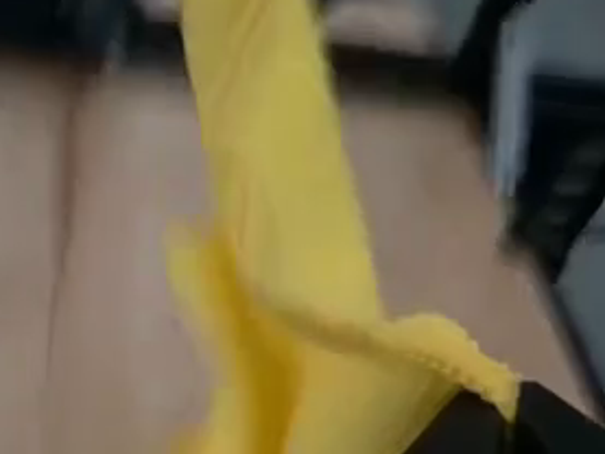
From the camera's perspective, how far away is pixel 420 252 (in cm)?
53.3

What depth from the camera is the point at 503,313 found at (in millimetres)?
503

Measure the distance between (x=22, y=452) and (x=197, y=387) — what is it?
9.1 cm

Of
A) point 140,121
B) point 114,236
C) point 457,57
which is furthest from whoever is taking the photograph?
point 457,57

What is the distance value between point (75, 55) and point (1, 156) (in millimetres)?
127

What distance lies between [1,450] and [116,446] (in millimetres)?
52

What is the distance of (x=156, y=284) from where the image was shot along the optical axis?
18.37 inches

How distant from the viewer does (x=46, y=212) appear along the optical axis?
0.494 metres

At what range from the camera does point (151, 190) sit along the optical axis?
20.67 inches

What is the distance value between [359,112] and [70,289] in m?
0.303

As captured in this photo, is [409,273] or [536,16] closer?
[409,273]

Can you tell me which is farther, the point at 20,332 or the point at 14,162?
the point at 14,162

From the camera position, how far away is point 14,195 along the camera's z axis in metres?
0.500

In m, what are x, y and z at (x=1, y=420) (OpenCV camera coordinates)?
(-0.149, 0.099, 0.386)

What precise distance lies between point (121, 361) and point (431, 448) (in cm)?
36.8

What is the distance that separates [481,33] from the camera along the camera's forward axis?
63.7cm

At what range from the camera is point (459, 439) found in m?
0.078

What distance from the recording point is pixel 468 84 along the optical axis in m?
0.669

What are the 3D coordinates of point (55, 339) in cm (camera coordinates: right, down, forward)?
(-13.4, 6.4, 42.6)

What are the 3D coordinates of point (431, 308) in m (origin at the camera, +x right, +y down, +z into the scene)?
(0.092, 0.058, 0.494)

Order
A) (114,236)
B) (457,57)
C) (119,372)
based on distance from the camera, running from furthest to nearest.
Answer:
1. (457,57)
2. (114,236)
3. (119,372)

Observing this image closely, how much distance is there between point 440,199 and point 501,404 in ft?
1.646

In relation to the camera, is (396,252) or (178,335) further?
(396,252)
